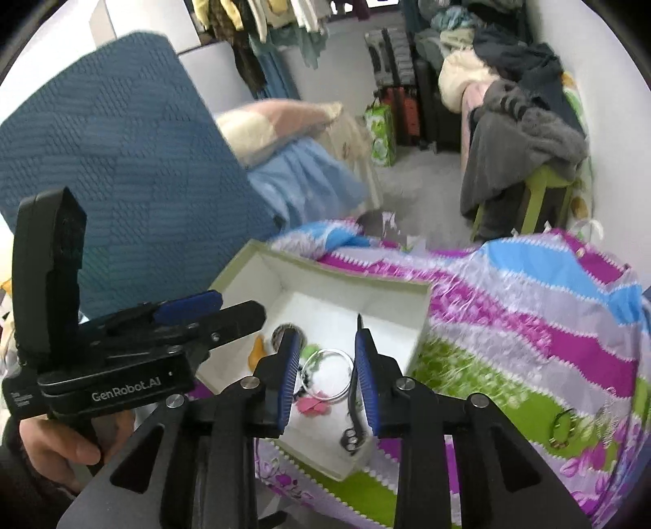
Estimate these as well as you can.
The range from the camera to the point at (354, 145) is 73.8 centimeters.
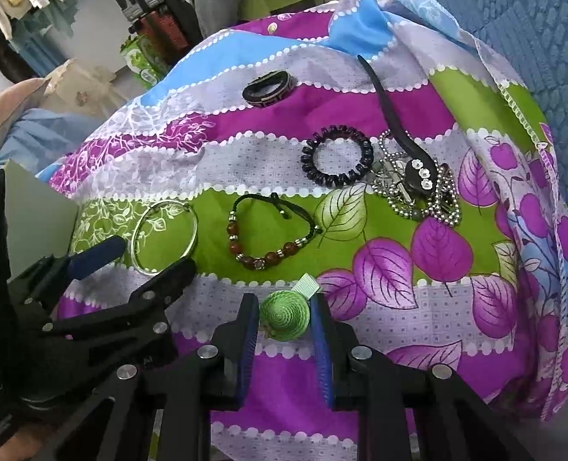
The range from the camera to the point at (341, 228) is 15.9 centimeters.
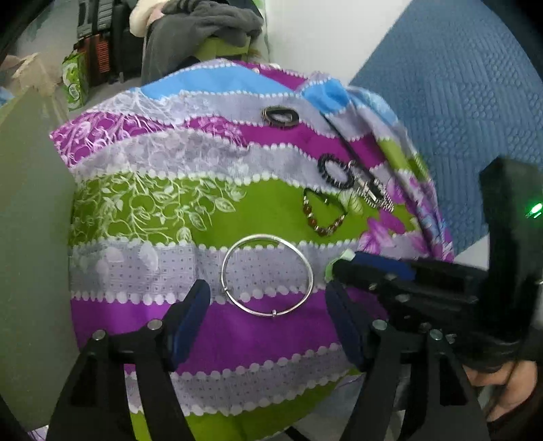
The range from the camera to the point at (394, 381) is 4.2 centimeters.
